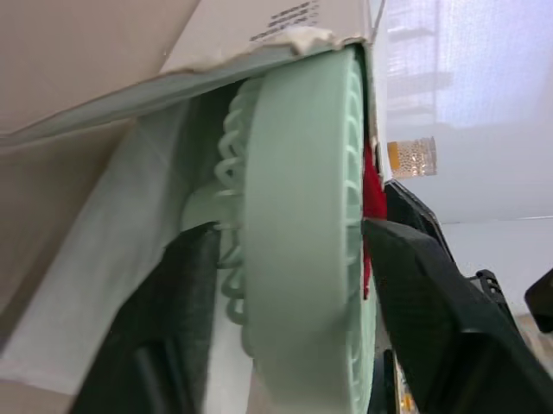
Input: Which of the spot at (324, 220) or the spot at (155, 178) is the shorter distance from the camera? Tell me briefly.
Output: The closer one is the spot at (324, 220).
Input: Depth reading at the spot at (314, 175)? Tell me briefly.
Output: It's roughly 80 mm from the lens.
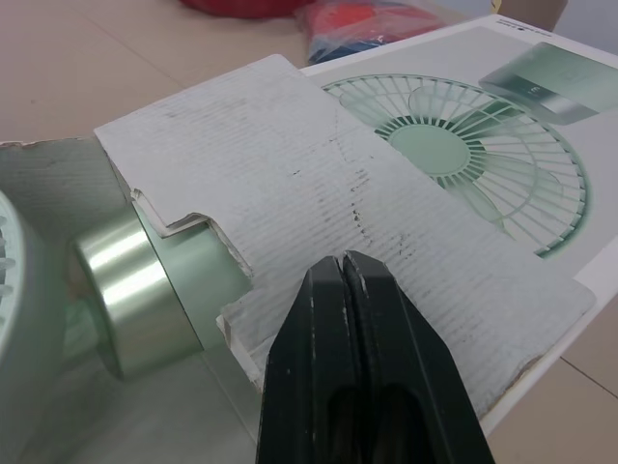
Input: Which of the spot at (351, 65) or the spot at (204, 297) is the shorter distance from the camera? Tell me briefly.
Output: The closer one is the spot at (204, 297).
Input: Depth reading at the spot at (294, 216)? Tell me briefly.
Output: It's roughly 114 mm from the lens.
